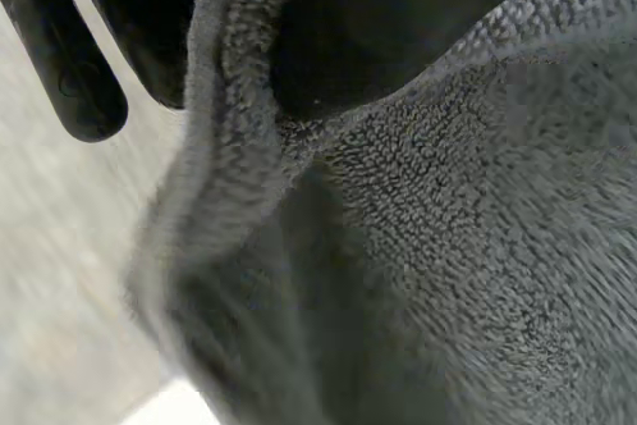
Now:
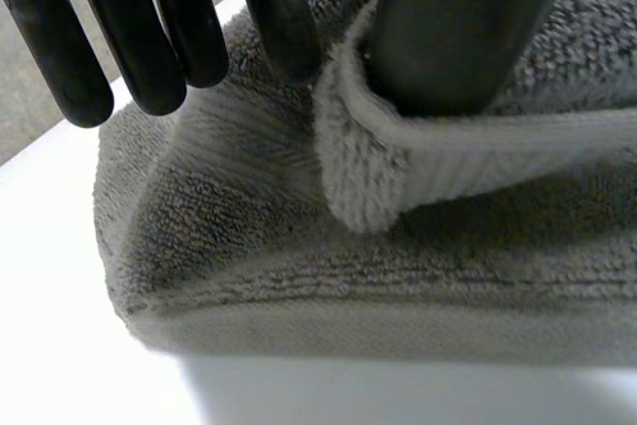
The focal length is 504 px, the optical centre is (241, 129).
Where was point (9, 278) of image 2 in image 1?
out of view
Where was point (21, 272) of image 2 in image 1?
out of view
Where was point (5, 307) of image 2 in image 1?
out of view
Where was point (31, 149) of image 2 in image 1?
out of view
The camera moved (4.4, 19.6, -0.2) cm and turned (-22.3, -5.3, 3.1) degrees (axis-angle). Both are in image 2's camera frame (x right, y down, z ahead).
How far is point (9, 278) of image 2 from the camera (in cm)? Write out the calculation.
Same point in image 1: out of view, so can't triangulate
Depth by eye ≈ 36.7 cm
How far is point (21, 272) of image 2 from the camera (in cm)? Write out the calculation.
Same point in image 1: out of view, so can't triangulate
Depth by eye ≈ 36.8 cm
